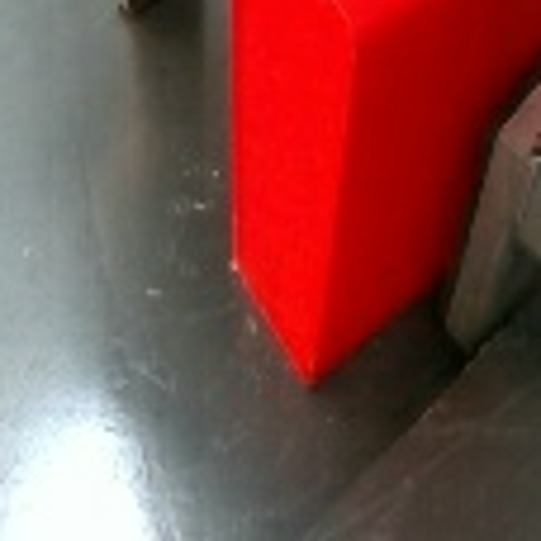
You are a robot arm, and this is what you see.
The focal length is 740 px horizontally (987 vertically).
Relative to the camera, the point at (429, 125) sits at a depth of 10 cm.
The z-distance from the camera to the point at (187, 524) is 12 cm.
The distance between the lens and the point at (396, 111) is 10 cm.
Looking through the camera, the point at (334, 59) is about 9 cm away.
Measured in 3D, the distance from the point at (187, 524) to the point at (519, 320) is 6 cm.
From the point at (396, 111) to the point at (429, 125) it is 1 cm.
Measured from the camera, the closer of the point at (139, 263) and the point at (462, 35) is the point at (462, 35).
